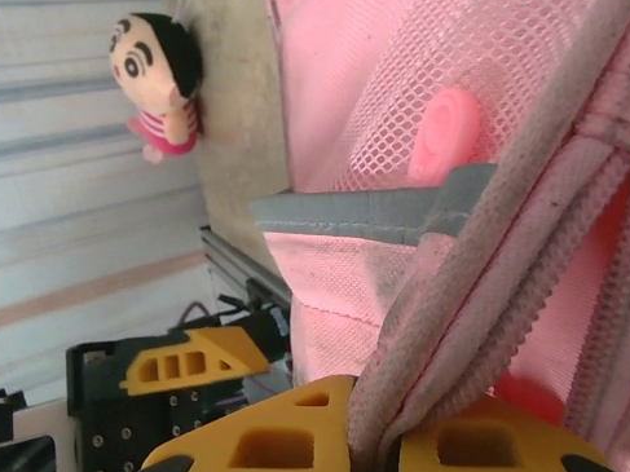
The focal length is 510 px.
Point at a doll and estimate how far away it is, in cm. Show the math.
Location: (157, 62)
Opposite edges: (142, 13), (182, 154)
Apparent span = √((182 - 142)² + (154 - 13)²) = 147 px
Actual span ≈ 17.0 cm
Distance = focal length · actual span / apparent span = 510 · 17.0 / 147 = 59.0 cm
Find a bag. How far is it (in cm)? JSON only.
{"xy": [599, 49], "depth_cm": 6.9}
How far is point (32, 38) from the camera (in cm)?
65.9
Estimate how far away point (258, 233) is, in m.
0.602
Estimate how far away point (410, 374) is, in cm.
6.9
